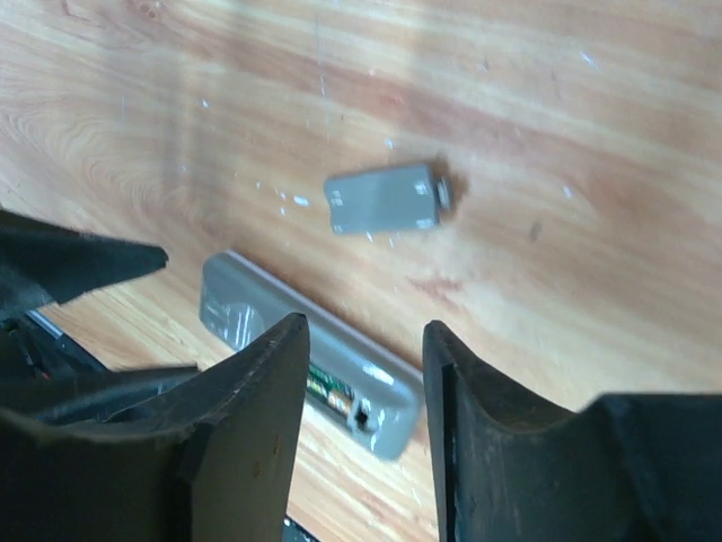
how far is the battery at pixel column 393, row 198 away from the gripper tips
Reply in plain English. The battery at pixel column 393, row 198 sits 58 mm from the gripper's fingertips.
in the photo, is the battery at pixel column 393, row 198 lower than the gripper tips No.
